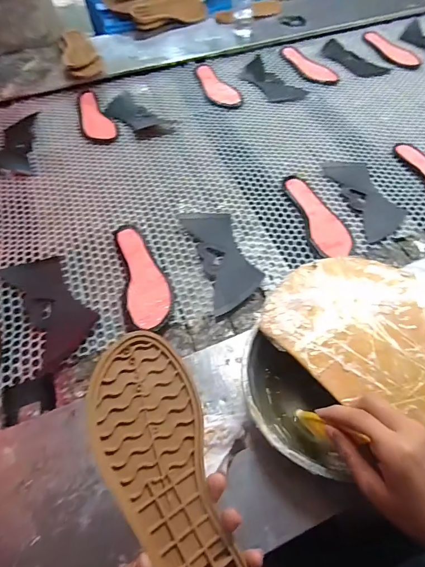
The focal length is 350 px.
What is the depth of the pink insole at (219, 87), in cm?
90.7
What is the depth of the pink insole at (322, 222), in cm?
64.7
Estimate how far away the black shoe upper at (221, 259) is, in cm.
60.4
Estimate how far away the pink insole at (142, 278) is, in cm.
57.8
